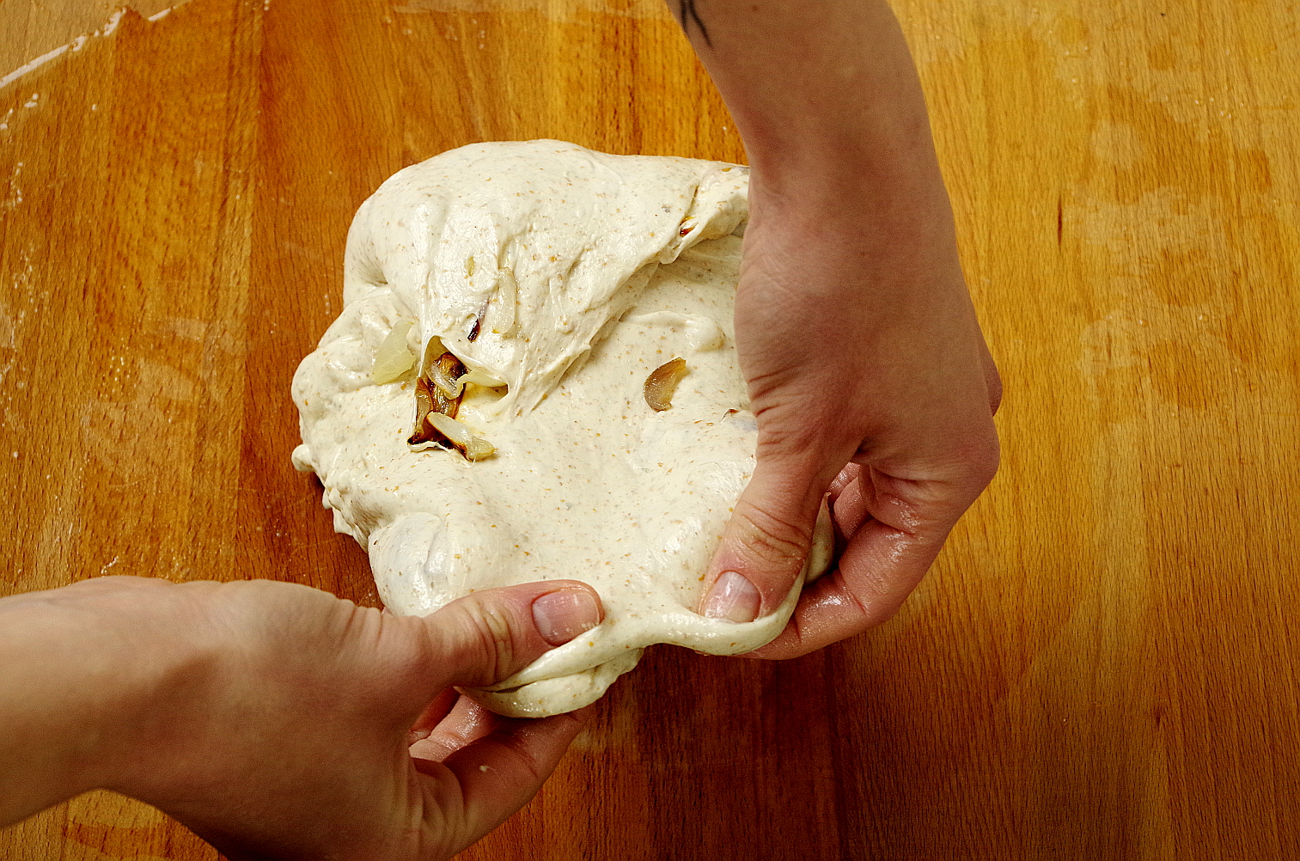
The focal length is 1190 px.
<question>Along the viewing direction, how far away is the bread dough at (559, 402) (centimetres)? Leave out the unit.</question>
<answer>43.6</answer>
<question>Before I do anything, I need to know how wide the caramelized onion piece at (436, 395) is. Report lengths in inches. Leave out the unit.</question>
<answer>0.7</answer>
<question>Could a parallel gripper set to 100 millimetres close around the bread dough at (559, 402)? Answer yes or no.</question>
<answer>No.</answer>
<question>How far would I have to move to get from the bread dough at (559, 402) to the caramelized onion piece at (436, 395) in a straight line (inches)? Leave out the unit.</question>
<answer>1.8</answer>
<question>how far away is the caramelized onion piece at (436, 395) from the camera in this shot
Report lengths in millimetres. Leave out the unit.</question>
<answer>430</answer>
